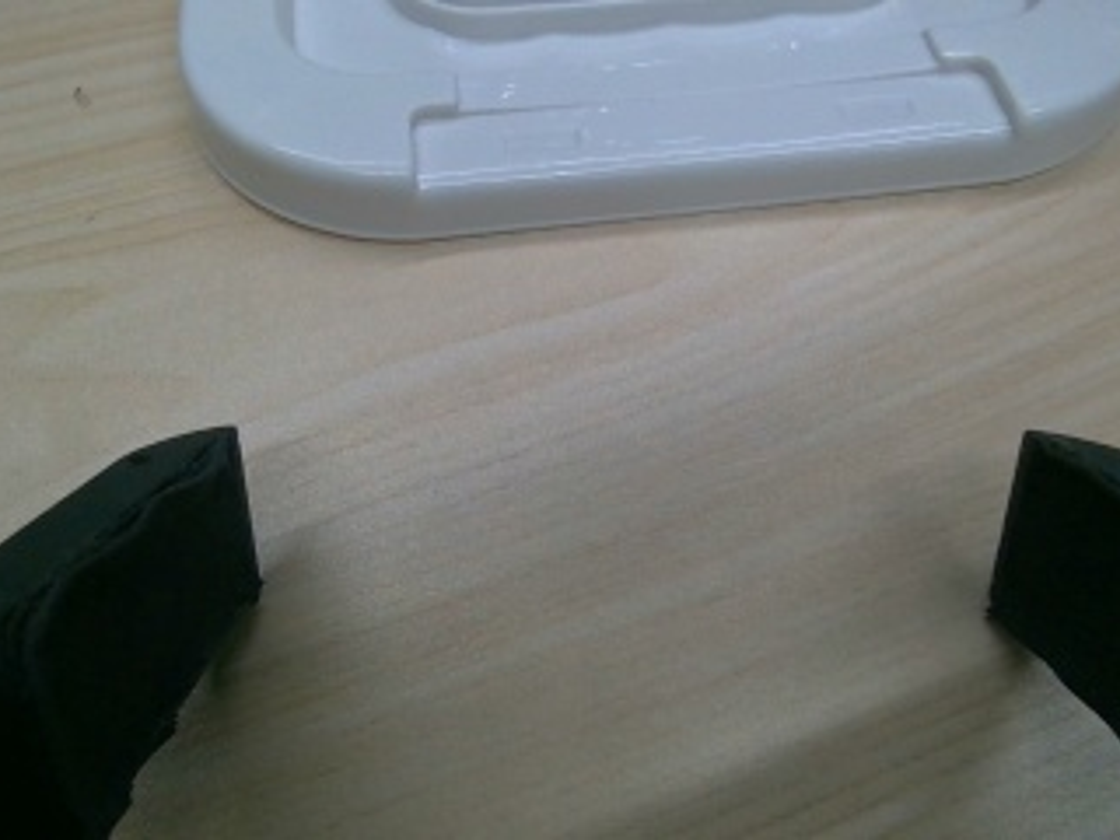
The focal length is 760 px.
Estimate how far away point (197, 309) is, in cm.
11.5
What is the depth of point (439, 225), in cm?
11.7
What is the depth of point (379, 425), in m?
0.107
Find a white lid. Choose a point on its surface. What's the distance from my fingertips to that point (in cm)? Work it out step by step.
Where the fingertips would meet: at (625, 463), depth ≈ 11.2 cm
White lid: at (691, 120), depth ≈ 11.8 cm
Ahead = object depth − fingertip depth = 11.8 − 11.2 = 0.6 cm
Right of the fingertips ≈ 1.1 cm
Down from the fingertips ≈ -5.3 cm
Distance = √(ahead² + right² + down²) = √(0.6² + 1.1² + (-5.3)²) = 5.4 cm
